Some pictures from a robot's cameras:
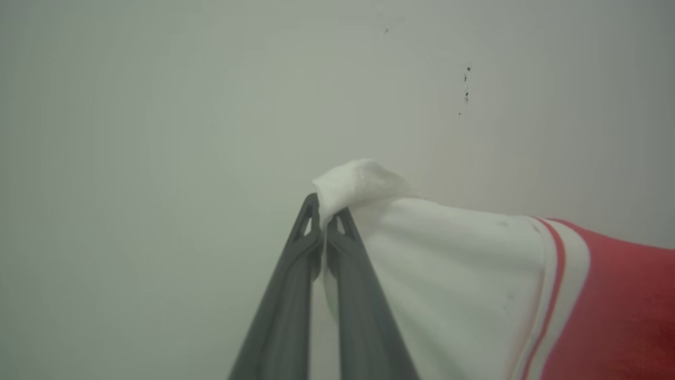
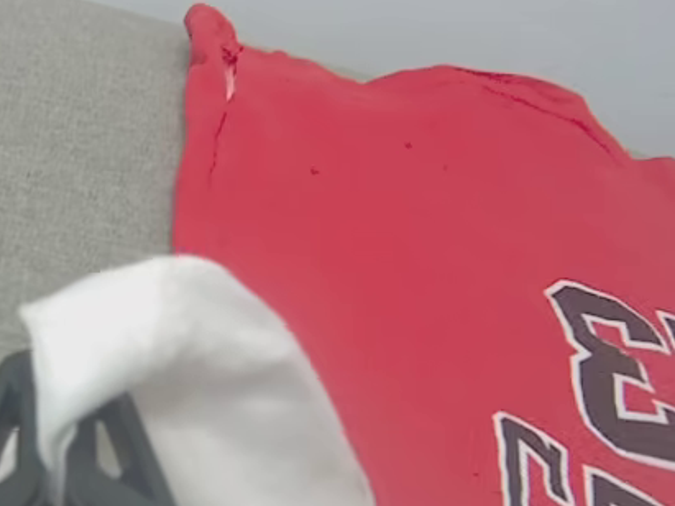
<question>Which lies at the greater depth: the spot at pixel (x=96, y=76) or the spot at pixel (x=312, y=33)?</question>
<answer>spot at pixel (x=312, y=33)</answer>
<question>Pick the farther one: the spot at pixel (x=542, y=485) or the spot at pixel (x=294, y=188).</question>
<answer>spot at pixel (x=294, y=188)</answer>
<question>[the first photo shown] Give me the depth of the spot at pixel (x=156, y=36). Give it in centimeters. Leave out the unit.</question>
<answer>36.8</answer>
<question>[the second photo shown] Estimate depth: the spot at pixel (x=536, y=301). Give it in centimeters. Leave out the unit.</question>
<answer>33.4</answer>
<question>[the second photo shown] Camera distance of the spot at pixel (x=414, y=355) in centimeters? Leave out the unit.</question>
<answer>28.3</answer>
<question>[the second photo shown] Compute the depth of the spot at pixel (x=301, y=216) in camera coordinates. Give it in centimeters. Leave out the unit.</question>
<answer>32.1</answer>
